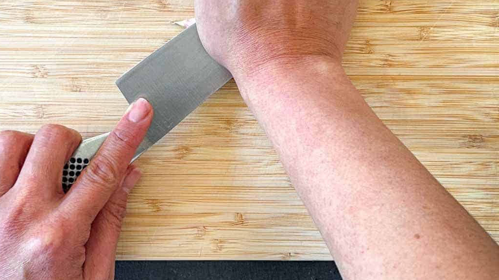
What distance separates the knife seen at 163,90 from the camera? 37.3 cm
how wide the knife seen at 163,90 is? 3.6 cm
